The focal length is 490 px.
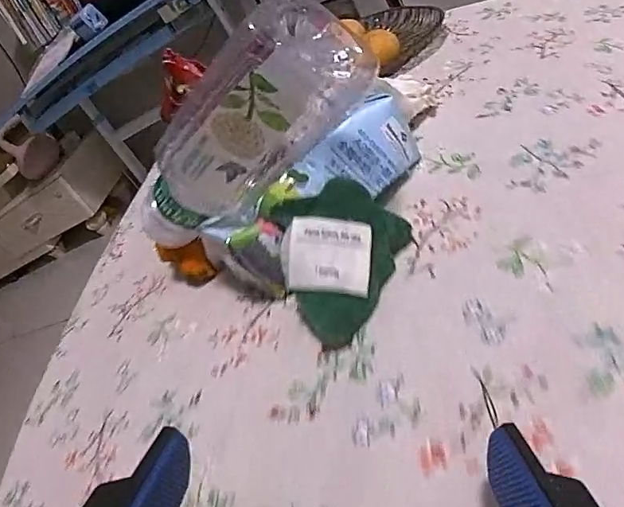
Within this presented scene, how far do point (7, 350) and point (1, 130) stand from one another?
2.518ft

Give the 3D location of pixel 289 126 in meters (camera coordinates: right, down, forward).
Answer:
(-0.009, -0.048, 0.182)

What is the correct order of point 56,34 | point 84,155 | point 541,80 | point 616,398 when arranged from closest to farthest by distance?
point 616,398 < point 541,80 < point 56,34 < point 84,155

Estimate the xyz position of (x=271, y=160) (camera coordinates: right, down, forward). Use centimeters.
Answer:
(-1.7, -3.9, 20.0)

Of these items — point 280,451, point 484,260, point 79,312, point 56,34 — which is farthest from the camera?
point 56,34

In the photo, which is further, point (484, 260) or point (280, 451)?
point (484, 260)

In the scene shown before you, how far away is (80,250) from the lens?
1685 millimetres

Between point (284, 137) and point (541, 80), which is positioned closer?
point (284, 137)

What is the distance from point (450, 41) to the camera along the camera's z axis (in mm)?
387

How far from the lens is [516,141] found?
248mm

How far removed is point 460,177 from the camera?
24.8 centimetres

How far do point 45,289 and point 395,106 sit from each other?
1741 millimetres

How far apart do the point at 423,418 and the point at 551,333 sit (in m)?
0.055

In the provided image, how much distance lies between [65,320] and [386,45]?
1339 mm

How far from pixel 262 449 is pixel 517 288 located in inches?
4.70

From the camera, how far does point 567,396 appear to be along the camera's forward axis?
0.450 feet

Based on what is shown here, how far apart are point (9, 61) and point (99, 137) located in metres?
0.582

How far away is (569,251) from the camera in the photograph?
0.586 ft

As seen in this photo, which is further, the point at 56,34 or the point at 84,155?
the point at 84,155

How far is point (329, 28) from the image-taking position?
0.589ft

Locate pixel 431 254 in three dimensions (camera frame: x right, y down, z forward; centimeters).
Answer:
(5.4, 0.0, 21.6)

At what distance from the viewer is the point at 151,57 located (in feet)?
4.863

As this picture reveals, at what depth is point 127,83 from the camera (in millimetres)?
1545
